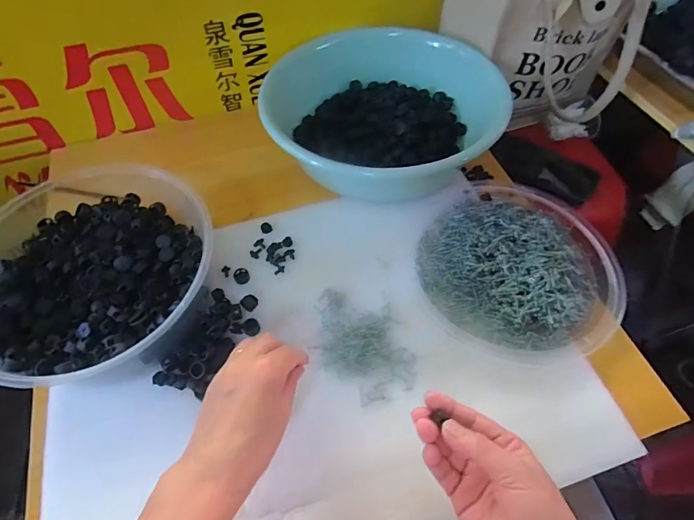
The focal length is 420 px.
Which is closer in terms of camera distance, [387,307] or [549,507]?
[549,507]

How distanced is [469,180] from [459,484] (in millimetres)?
397

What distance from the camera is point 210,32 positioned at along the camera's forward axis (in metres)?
0.58

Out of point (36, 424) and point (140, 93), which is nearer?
point (36, 424)

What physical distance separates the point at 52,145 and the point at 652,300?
1.19m

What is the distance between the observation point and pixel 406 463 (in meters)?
0.40

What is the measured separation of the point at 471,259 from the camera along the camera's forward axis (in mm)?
482

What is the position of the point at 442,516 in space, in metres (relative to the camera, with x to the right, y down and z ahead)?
(0.083, 0.225, 0.369)

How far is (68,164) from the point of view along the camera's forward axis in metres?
0.64

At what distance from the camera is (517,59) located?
23.10 inches

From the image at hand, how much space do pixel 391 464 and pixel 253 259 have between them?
0.27 metres

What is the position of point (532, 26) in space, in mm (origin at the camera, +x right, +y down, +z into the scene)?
(241, -305, 553)

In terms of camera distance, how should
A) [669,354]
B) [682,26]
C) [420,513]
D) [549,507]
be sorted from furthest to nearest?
1. [669,354]
2. [682,26]
3. [420,513]
4. [549,507]

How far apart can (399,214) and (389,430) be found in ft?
0.86

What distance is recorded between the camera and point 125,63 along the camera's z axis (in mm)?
579

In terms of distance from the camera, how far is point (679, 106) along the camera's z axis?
0.61 m

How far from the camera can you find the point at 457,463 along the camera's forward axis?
0.34m

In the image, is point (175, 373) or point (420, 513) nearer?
point (420, 513)

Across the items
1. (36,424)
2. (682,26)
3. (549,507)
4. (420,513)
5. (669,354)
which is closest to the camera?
(549,507)

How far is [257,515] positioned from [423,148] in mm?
468

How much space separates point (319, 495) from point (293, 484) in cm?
2.6

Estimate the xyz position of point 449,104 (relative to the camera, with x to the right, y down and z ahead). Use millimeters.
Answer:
(155, -235, 637)

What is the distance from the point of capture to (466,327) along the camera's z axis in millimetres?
456
